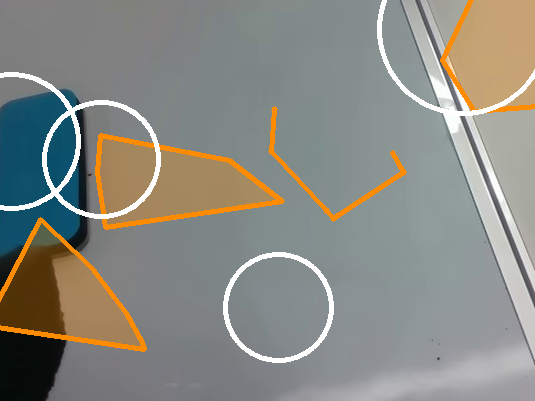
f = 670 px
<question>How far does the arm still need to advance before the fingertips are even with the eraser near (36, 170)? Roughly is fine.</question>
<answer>Something like 27 cm.</answer>
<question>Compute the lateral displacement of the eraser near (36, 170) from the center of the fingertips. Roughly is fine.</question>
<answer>Looks like 17 cm left.</answer>
